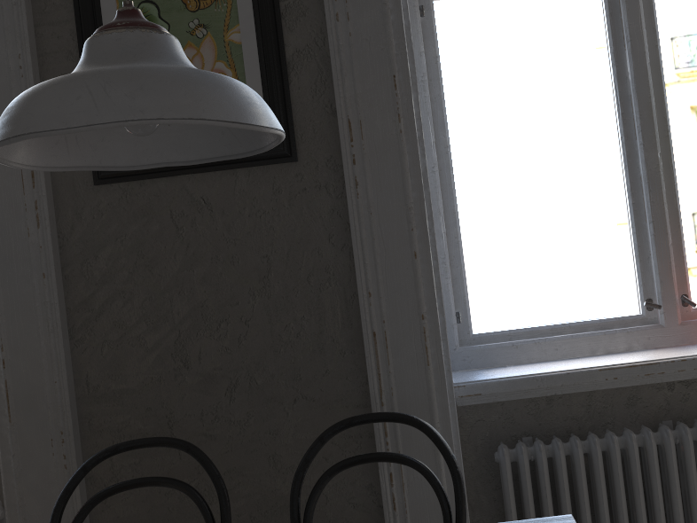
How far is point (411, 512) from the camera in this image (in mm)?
1965

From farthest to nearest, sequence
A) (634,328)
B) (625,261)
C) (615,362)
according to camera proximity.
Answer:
(625,261) → (634,328) → (615,362)

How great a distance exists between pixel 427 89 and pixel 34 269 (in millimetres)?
1191

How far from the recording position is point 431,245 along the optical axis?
6.49ft

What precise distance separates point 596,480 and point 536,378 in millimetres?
309

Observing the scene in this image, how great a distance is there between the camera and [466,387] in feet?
7.01

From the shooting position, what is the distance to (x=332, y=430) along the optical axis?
184cm

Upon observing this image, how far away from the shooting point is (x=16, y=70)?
2.05 metres

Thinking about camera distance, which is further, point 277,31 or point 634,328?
point 634,328

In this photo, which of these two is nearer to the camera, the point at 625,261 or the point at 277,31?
the point at 277,31

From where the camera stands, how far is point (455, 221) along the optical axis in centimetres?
236

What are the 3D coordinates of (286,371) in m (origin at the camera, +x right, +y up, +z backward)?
(-0.15, -0.28, -2.02)

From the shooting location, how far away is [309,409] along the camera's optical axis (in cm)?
202

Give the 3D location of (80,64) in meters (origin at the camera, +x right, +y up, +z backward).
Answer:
(-0.34, 0.25, -1.04)

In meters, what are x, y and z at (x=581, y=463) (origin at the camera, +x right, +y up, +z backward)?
(0.62, -0.54, -2.05)

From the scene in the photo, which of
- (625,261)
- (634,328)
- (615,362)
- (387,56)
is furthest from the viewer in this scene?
(625,261)

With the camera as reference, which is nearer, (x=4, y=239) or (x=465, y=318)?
(x=4, y=239)

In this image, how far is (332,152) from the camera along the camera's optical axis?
2004mm

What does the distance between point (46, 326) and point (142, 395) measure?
293 millimetres

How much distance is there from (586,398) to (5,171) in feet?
5.39

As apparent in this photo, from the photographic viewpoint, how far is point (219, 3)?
202 cm

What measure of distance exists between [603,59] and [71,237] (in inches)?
188

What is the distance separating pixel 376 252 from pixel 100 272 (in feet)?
2.32
